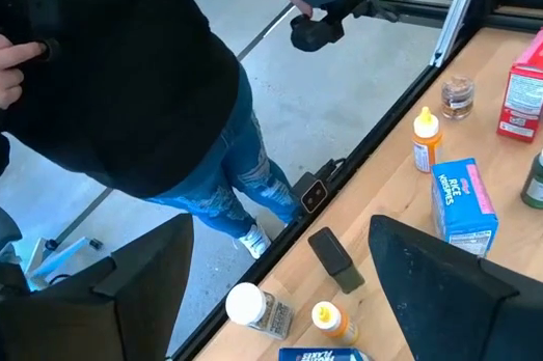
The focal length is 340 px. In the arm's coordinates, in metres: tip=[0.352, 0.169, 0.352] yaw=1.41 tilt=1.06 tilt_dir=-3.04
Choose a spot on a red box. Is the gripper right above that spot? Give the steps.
Red box: at (541, 70)
Spot straight below the gripper: below the image
Gap right in the image ≈ 0.220 m
Gap up in the image ≈ 0.256 m
Image right, in the arm's axes = (cos(yaw), sin(yaw)) = (cos(1.41), sin(1.41)) = (0.160, 0.987)
Image up, in the arm's axes = (-sin(yaw), cos(yaw)) = (-0.987, 0.160)
Move = gap right × image right + gap up × image up = 0.220 × (0.160, 0.987) + 0.256 × (-0.987, 0.160) = (-0.217, 0.258) m
New position = tip + move = (0.352, 0.169) + (-0.217, 0.258) = (0.135, 0.427) m
Length of the move = √((-0.217)² + 0.258²) = 0.337 m
Lined up (within 0.02 m)? 0.337 ≥ 0.02, so no
